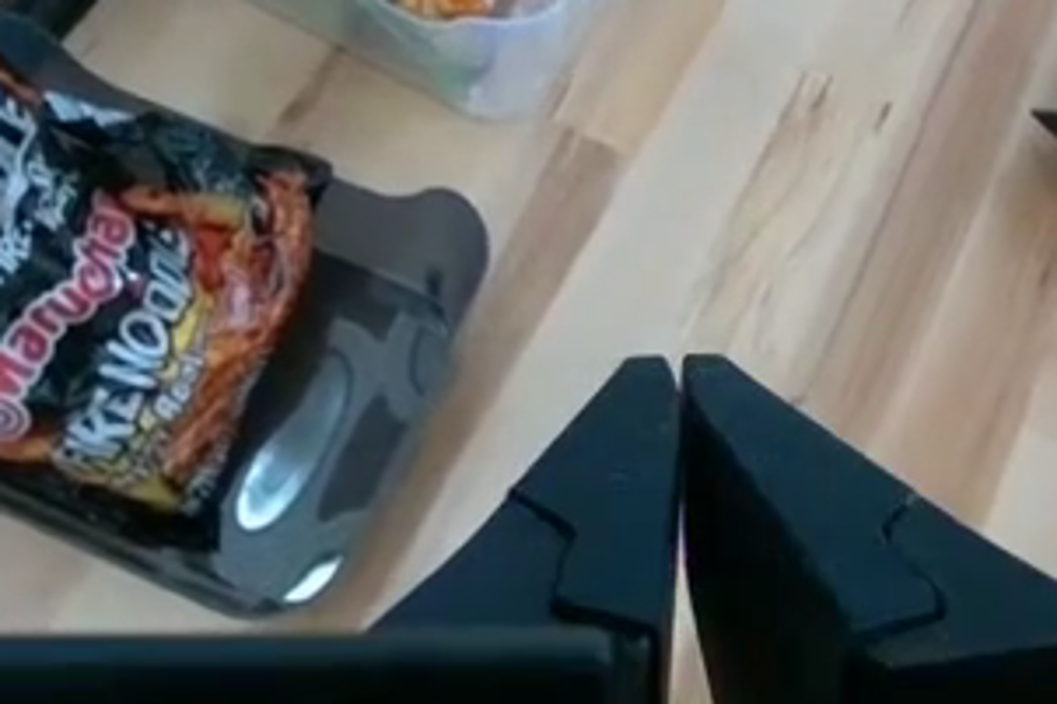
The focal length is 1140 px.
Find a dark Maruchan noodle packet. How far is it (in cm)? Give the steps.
Position in the image: (78, 359)
Endpoints: (37, 467), (148, 117)
Span in the image = √((148 - 37)² + (467 - 117)²) = 367 px
True span ≈ 10.7 cm
Distance = focal length × true span / span in the image = 1140 × 10.7 / 367 = 33.2 cm
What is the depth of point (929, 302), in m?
0.44
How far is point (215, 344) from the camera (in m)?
0.35
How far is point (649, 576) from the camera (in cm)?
6.5
